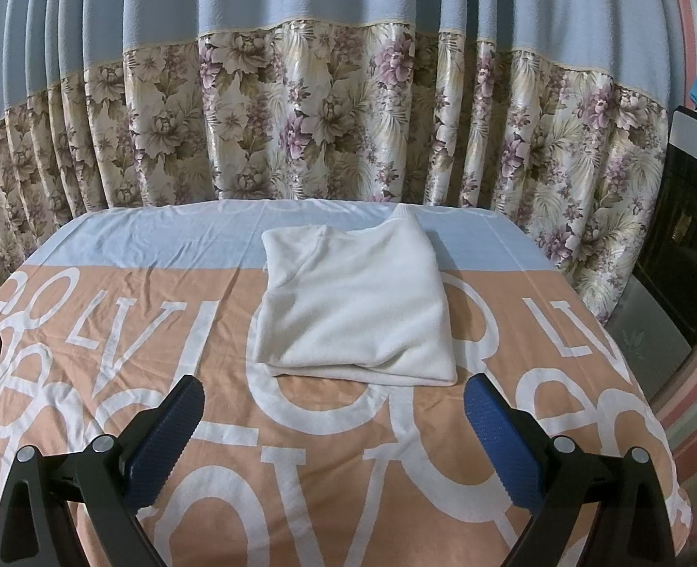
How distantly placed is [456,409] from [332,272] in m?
0.190

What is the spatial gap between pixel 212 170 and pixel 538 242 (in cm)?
93.7

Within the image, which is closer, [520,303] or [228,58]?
[520,303]

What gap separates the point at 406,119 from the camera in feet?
2.167

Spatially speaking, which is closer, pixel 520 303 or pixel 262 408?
pixel 262 408

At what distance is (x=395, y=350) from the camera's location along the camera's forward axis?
0.901 ft

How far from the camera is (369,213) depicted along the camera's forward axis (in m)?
0.583

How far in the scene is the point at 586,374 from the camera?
28.6 centimetres

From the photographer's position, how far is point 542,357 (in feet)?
1.018

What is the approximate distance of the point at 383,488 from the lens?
7.96 inches

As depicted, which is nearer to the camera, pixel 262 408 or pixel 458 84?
pixel 262 408

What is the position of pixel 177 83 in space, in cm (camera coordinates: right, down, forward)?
(-45.3, -54.4, 64.4)

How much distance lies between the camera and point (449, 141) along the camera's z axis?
683 mm

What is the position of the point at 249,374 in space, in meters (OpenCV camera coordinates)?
(-0.093, 0.087, 0.284)

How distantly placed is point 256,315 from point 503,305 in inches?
12.26

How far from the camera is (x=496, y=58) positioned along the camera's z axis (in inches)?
23.11

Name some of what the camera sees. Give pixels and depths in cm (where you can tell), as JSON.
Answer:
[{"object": "dark appliance", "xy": [692, 227]}, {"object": "peach bedsheet", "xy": [331, 501], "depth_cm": 19.2}, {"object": "curtain", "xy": [310, 128], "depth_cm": 67.0}]

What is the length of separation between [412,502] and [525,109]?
80.3 centimetres
